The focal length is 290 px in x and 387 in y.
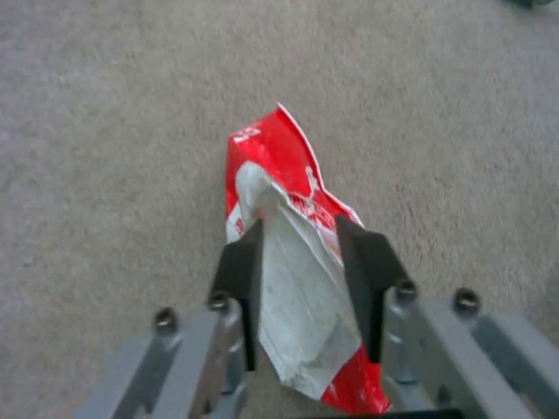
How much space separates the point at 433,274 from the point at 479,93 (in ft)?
0.544

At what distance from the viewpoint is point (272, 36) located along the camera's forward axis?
262 millimetres

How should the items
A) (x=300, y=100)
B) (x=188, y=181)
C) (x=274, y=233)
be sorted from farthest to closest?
(x=300, y=100), (x=188, y=181), (x=274, y=233)

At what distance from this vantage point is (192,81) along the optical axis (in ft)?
0.763

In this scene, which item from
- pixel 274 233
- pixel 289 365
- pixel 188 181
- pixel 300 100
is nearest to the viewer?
pixel 274 233

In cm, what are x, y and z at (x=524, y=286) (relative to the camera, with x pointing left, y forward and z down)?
(-19.6, 22.8, 4.8)

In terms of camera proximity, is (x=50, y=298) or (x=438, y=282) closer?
(x=50, y=298)

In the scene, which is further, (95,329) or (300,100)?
(300,100)

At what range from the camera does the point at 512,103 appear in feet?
0.951

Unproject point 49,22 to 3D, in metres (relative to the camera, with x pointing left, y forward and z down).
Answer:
(0.183, 0.226, -0.110)

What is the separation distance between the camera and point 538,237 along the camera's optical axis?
24.5 cm

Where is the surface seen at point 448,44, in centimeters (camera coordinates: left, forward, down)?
(-17.8, 30.1, -12.9)

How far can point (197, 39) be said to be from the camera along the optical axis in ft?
0.807

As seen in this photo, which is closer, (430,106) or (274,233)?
(274,233)

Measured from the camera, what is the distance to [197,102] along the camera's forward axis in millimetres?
227

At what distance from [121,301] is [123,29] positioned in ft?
0.554

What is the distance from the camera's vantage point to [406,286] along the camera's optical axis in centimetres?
8.5

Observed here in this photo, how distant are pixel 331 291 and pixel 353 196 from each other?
0.343 ft

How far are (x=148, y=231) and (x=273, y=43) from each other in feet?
0.533

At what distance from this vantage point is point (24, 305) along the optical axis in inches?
6.54

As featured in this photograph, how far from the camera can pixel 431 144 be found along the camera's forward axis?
0.255 meters

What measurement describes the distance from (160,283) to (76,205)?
69mm

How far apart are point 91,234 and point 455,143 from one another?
298 mm
